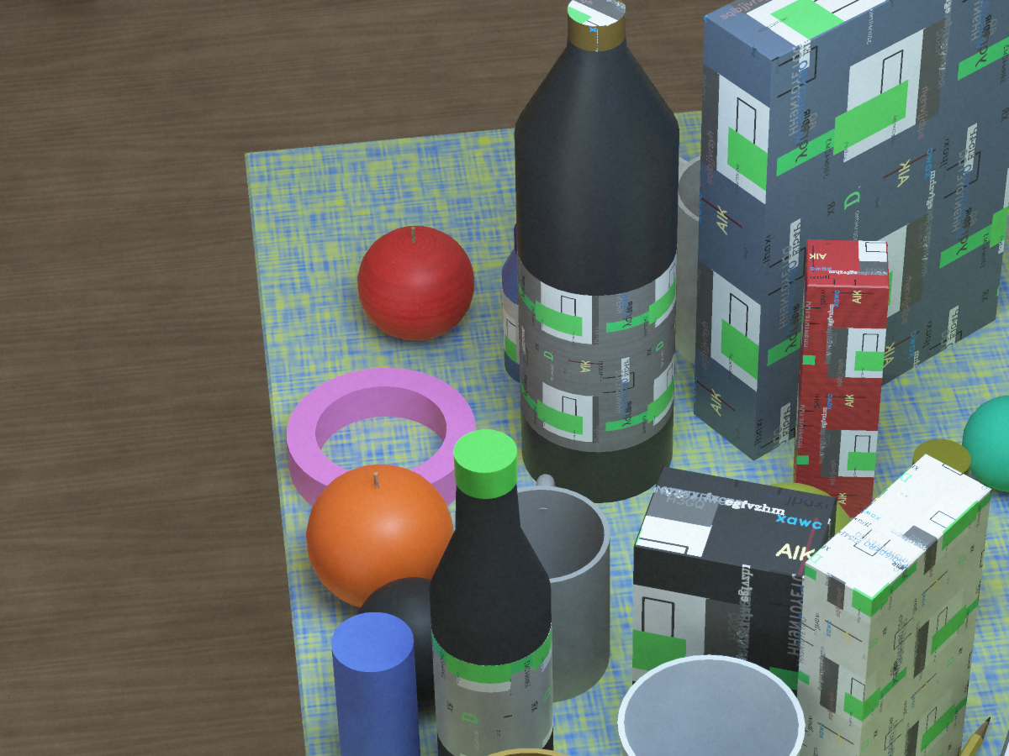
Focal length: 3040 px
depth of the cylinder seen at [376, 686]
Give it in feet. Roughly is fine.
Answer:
Around 5 feet.
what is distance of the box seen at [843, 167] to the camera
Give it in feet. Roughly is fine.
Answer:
Around 5 feet.
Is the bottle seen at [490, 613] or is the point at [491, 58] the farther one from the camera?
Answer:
The point at [491, 58].
